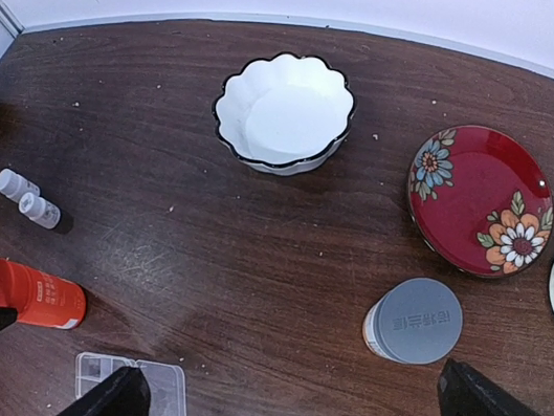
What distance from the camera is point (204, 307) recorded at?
0.317 m

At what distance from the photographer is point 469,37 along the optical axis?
0.390 m

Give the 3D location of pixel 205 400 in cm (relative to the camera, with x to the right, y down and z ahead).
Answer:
(-6.5, 17.3, 28.4)

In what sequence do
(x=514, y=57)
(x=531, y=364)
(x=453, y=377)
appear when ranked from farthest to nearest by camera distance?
(x=514, y=57)
(x=531, y=364)
(x=453, y=377)

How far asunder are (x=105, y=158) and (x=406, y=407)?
0.420 meters

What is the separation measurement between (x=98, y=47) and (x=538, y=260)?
2.196 feet

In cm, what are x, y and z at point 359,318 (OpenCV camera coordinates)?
(7.1, 9.6, 29.4)

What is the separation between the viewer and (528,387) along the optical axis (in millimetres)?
241

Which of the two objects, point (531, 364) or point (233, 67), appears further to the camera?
point (233, 67)

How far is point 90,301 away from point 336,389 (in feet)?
0.857

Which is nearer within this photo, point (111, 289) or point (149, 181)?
point (111, 289)

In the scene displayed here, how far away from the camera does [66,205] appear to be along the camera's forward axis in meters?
0.384

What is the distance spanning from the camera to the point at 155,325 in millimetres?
316

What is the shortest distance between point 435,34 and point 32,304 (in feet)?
1.817

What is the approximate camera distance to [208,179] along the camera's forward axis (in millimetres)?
366

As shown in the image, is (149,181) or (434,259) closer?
(434,259)

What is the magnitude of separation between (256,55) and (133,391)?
418mm

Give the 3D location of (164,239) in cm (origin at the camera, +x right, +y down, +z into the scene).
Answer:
(-11.4, 3.2, 34.8)

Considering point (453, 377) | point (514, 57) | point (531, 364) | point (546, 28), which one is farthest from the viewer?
point (514, 57)

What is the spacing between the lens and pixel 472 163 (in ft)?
1.054

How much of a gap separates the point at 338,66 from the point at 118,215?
30.7 centimetres

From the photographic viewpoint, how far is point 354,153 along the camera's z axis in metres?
0.353

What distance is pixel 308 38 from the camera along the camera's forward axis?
0.425 m
